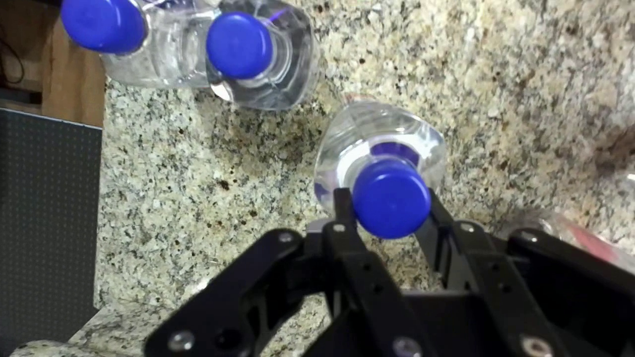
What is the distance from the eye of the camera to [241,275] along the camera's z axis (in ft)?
0.329

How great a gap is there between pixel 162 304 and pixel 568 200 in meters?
0.445

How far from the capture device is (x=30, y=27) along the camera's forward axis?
1.175 m

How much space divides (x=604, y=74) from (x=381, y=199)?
0.324 metres

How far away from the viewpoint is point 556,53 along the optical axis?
331 mm

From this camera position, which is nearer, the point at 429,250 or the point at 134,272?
the point at 429,250

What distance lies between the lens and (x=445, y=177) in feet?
1.191

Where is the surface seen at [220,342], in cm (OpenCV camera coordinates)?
(-2.3, 3.7, 8.3)

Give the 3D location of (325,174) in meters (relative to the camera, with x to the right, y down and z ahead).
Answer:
(0.003, -0.002, 0.188)

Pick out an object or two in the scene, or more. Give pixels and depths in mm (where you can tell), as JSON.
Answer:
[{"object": "water bottle", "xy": [379, 134]}, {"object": "granite counter", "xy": [163, 198], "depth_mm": 381}, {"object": "blue cap", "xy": [392, 206], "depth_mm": 139}]

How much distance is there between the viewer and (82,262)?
4.461ft

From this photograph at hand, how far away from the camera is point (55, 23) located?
1167 millimetres

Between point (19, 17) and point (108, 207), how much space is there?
121.0cm

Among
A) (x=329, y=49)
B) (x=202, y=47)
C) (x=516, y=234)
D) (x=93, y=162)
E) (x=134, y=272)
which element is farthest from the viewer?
(x=93, y=162)

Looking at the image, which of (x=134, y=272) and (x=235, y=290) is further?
(x=134, y=272)

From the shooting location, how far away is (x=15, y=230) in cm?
134.1

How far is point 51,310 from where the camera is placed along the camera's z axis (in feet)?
4.663

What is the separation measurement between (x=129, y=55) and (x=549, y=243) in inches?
8.45
